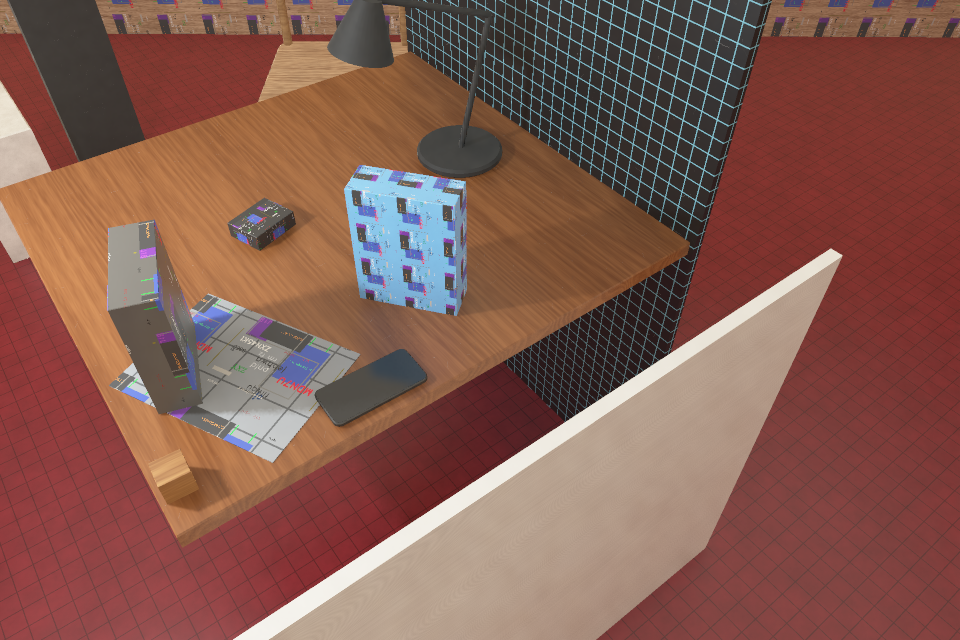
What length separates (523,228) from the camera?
1320mm

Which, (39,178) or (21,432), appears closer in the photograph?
(39,178)

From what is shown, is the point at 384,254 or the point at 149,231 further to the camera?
the point at 384,254

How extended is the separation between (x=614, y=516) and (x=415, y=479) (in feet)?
2.60

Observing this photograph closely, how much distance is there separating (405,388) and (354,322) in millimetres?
163

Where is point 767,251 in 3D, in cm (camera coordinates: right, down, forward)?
(93.6, -22.3, 244.7)

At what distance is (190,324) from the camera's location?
1.11m

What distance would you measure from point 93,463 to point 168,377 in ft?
3.51

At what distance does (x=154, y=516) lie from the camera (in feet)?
5.79

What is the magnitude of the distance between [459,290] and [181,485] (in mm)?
476

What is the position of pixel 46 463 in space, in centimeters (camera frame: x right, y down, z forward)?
(-107.5, 35.6, 186.4)

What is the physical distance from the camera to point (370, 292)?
1180 millimetres

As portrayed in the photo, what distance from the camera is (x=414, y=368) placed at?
3.550 ft

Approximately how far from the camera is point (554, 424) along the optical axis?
1.96 m

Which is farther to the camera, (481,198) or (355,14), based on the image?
(481,198)

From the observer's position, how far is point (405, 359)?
109.4 centimetres

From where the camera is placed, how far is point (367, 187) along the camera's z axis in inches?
41.13
